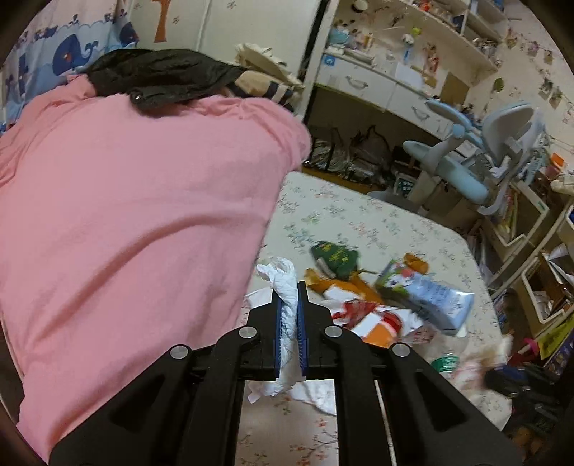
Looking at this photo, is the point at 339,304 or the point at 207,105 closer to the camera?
the point at 339,304

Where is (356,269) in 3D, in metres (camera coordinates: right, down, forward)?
(0.092, 0.047, 0.274)

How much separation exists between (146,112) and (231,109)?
0.753ft

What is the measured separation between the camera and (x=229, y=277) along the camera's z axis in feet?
0.740

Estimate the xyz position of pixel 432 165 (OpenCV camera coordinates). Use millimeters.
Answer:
(502, -232, 609)

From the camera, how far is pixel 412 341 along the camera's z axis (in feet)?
0.662

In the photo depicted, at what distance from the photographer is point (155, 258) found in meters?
0.167

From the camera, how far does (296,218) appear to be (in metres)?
0.342

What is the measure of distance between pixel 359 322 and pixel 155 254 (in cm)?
19.6

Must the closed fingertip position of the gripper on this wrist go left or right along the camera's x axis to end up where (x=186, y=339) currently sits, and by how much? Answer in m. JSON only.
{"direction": "left", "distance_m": 0.076}

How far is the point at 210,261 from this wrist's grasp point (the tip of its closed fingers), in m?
0.105

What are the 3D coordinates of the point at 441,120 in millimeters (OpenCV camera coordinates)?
(920, -663, 935)

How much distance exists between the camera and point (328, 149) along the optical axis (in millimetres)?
1391

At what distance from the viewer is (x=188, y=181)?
0.248 metres

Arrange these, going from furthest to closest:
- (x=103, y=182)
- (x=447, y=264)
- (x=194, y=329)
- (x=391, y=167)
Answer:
(x=391, y=167) > (x=447, y=264) > (x=103, y=182) > (x=194, y=329)

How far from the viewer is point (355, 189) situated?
1448mm

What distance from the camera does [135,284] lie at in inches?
5.66

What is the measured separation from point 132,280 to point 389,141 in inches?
72.94

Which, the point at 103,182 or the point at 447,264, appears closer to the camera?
the point at 103,182

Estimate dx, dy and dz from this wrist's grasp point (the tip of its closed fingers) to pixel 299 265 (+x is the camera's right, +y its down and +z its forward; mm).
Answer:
(17, 6, 147)

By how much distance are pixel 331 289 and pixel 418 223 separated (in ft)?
1.148

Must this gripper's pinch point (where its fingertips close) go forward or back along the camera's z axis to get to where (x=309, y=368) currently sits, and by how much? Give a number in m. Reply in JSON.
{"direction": "back", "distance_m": 0.067}

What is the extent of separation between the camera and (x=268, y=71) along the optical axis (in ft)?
2.513

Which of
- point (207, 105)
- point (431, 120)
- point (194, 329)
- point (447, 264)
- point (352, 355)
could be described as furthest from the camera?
point (431, 120)

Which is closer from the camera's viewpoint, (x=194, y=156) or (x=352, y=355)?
(x=352, y=355)

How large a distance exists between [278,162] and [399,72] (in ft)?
4.851

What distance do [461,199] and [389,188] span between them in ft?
2.238
